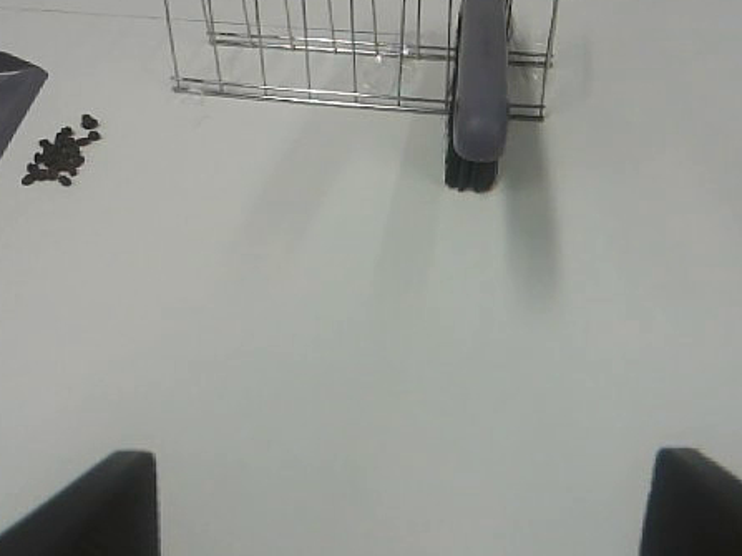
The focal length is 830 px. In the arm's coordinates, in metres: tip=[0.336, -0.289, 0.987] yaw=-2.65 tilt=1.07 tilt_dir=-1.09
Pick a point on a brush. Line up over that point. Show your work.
Brush: at (480, 63)
Going straight down, the gripper lands: below the image
Gap right in the image ~ 0.052 m
Gap up in the image ~ 0.328 m
Image right, in the arm's axes = (cos(yaw), sin(yaw)) = (cos(-2.65), sin(-2.65)) = (-0.882, -0.472)
Image up, in the arm's axes = (-sin(yaw), cos(yaw)) = (0.472, -0.882)
Move = gap right * image right + gap up * image up = 0.052 * (-0.882, -0.472) + 0.328 * (0.472, -0.882) = (0.109, -0.314) m
Target = tip + move = (0.336, -0.289) + (0.109, -0.314) = (0.445, -0.603) m
Length of the move = sqrt(0.109**2 + (-0.314)**2) = 0.332 m
Lined up before the move (within 0.02 m)? 0.332 >= 0.02, so no
